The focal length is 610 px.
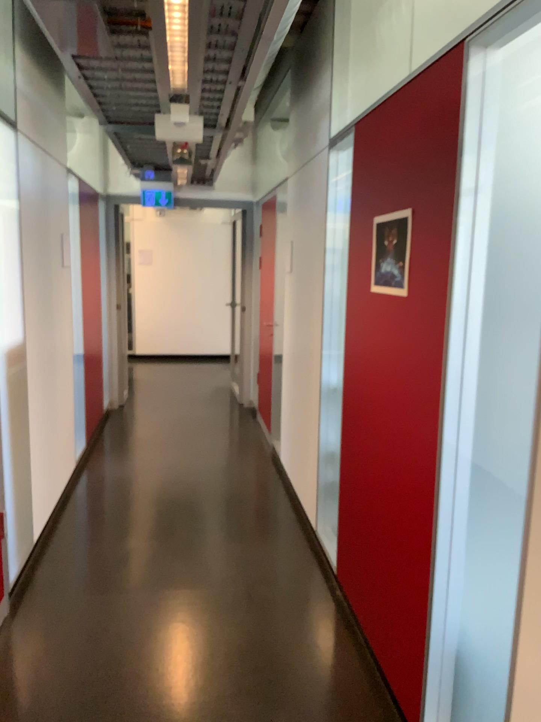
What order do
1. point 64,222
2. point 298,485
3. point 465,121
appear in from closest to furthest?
point 465,121 < point 298,485 < point 64,222

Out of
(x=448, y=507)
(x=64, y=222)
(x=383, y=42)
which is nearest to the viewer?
(x=448, y=507)

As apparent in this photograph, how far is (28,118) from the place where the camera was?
300 cm

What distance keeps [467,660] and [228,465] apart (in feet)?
10.1

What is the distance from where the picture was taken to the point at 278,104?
447 cm

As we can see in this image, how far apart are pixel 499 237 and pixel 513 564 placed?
858 millimetres

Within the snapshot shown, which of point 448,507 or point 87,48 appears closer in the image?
point 448,507

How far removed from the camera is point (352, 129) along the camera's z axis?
2785mm

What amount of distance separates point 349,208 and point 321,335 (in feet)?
2.59

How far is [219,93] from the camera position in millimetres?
2641

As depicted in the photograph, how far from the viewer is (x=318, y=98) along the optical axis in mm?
3145

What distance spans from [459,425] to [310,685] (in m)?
1.24

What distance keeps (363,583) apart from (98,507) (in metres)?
2.02

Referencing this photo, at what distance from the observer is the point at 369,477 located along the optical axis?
2389 millimetres

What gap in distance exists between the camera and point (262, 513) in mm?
3826

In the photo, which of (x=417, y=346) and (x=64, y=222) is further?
(x=64, y=222)

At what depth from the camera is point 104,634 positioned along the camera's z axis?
2.54 metres

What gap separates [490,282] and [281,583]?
6.37 ft

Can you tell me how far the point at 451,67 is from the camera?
1.66 m

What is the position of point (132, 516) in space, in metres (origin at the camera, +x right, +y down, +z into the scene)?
(-0.84, 1.00, 3.71)

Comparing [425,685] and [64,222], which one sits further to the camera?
[64,222]

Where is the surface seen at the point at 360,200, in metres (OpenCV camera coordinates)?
(0.37, -0.62, 2.44)

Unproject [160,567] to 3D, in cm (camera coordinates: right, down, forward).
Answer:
(-56, 110, 311)
